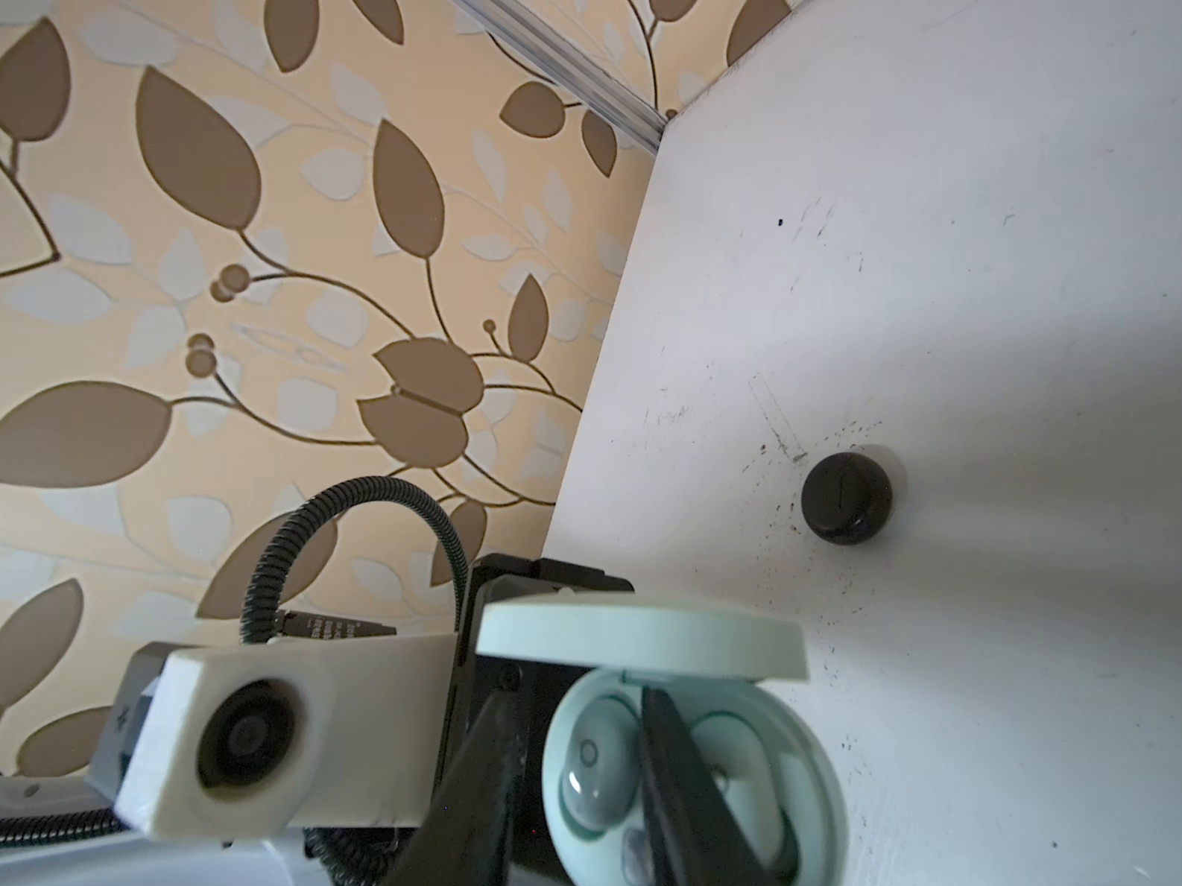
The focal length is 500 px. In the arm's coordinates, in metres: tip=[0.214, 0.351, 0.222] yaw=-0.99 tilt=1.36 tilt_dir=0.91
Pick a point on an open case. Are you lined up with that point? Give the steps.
Open case: pixel (804, 780)
Spot straight below the gripper: (1067, 797)
Gap right in the picture ≈ 0.027 m, after correcting for the viewing angle (in raw pixels, the point is left of the landing spot)
Gap up in the picture ≈ -0.010 m, after correcting for the viewing angle (in raw pixels, the point is above the landing spot)
Picture right, in the arm's axes = (cos(yaw), sin(yaw)) = (cos(-0.99), sin(-0.99)) = (0.549, -0.836)
Picture up, in the arm's axes = (-sin(yaw), cos(yaw)) = (0.836, 0.549)
Move = gap right × picture right + gap up × picture up = 0.027 × (0.549, -0.836) + (-0.010) × (0.836, 0.549) = (0.006, -0.028) m
New position = tip + move = (0.214, 0.351) + (0.006, -0.028) = (0.220, 0.323) m
Length of the move = √(0.006² + (-0.028)²) = 0.029 m
Lined up (within 0.02 m)? 0.029 ≥ 0.02, so no
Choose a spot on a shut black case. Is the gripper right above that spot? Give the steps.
Shut black case: pixel (845, 501)
Spot straight below the gripper: (1067, 797)
Gap right in the picture ≈ -0.026 m
Gap up in the picture ≈ 0.128 m
Picture right, in the arm's axes = (cos(yaw), sin(yaw)) = (cos(-0.99), sin(-0.99)) = (0.549, -0.836)
Picture up, in the arm's axes = (-sin(yaw), cos(yaw)) = (0.836, 0.549)
Move = gap right × picture right + gap up × picture up = -0.026 × (0.549, -0.836) + 0.128 × (0.836, 0.549) = (0.093, 0.092) m
New position = tip + move = (0.214, 0.351) + (0.093, 0.092) = (0.307, 0.443) m
Length of the move = √(0.093² + 0.092²) = 0.131 m
Lined up (within 0.02 m)? 0.131 ≥ 0.02, so no
